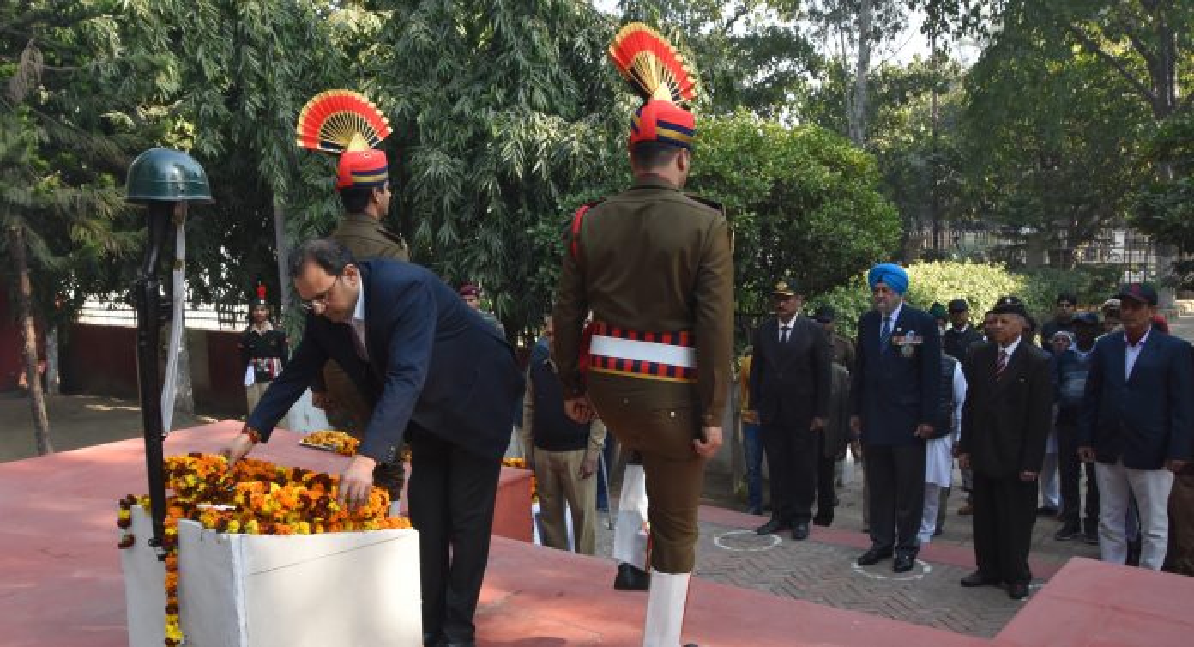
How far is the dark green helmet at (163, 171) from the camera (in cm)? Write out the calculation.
Edge pixels: (125, 183), (209, 183)
True size ≈ 26.6 cm
Size in the image = 209 − 125 = 84 px
Focal length ≈ 1030 px
Depth = focal length × true size ÷ size in the image = 1030 × 26.6 ÷ 84 = 326.2 cm
